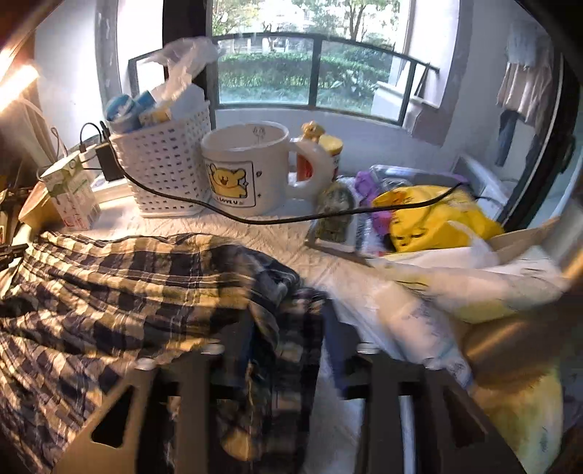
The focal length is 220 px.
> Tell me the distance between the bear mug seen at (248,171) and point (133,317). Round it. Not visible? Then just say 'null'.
16cm
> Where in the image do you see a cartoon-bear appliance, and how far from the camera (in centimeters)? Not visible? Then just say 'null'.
null
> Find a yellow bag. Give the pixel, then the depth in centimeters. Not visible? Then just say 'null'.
(437,218), 14cm
